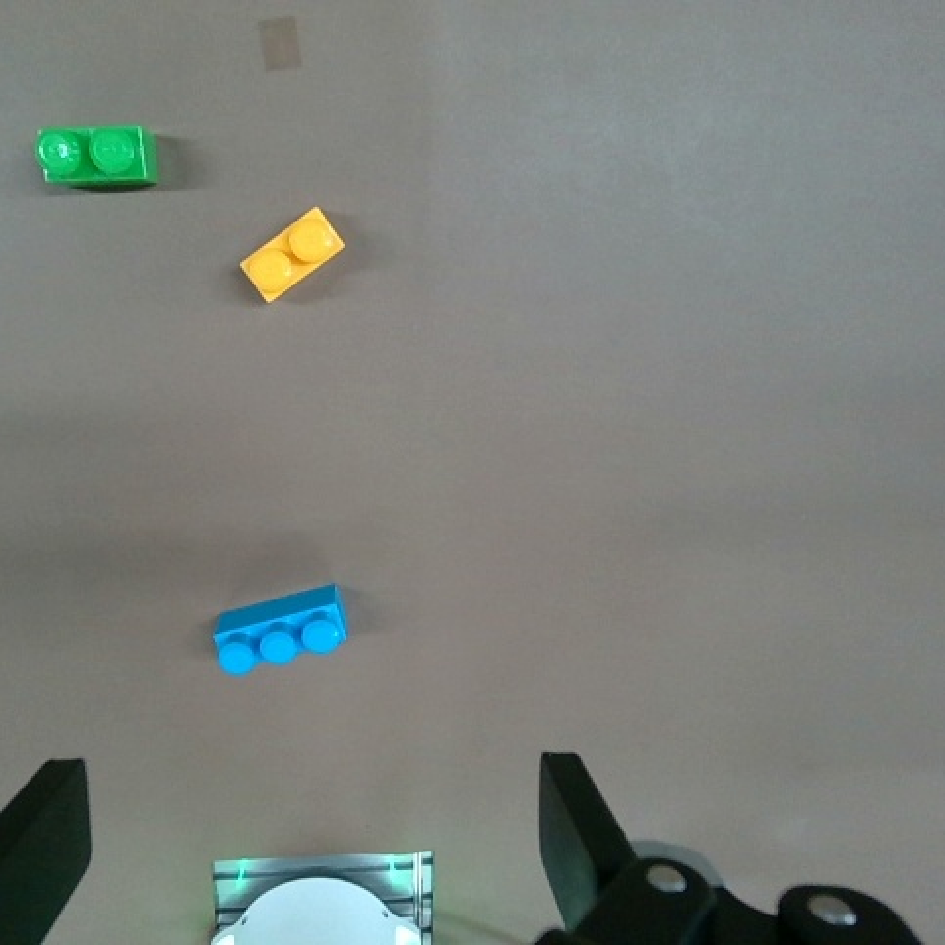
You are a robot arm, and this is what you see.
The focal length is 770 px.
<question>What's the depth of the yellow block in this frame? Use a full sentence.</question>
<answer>Judging by eye, the yellow block is 18.7in from the camera.</answer>
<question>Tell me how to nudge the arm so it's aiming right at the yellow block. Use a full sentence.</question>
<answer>For a straight-on approach to the yellow block, shift the end effector 1.0in left and 7.2in up.</answer>
